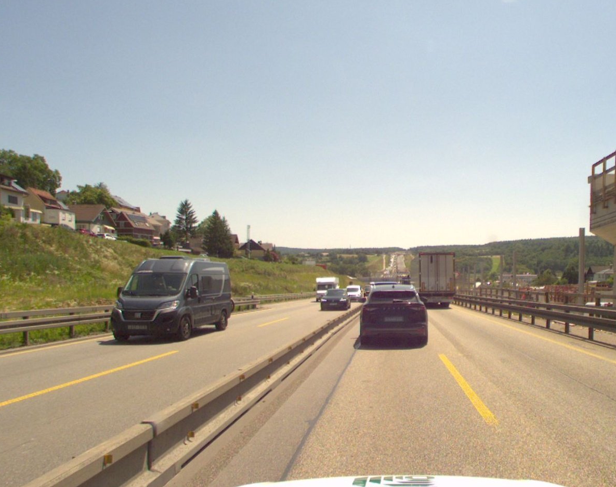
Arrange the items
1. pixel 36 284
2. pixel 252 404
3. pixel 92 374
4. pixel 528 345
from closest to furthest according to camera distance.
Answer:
1. pixel 252 404
2. pixel 92 374
3. pixel 528 345
4. pixel 36 284

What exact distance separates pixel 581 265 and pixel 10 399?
25421mm

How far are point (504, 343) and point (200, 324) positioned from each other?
9.45m

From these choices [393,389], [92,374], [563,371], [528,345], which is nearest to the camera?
[393,389]

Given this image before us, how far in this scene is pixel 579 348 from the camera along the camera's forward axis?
1119cm

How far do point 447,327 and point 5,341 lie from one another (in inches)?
532

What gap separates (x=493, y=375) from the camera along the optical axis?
26.3 ft

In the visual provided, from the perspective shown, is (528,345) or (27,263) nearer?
(528,345)

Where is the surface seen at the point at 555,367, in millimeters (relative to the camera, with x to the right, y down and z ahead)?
(4643, 2275, 8621)

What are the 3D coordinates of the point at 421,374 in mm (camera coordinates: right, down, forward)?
(2005, 2240, 8338)

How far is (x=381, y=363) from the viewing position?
31.8 feet

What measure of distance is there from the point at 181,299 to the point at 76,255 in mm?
42446

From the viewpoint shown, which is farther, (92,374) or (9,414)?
(92,374)

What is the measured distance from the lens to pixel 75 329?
17822 millimetres

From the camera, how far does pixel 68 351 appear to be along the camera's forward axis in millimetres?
13481

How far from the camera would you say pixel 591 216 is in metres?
20.2

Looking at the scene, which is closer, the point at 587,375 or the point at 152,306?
the point at 587,375

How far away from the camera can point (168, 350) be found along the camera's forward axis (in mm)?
13183

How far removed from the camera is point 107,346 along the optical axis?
14619 millimetres

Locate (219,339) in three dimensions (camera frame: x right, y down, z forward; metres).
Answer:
(-2.53, 2.91, 15.62)

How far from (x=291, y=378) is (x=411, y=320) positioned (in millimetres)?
4685

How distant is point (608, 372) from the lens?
26.2 feet

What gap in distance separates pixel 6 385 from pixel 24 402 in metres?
1.65
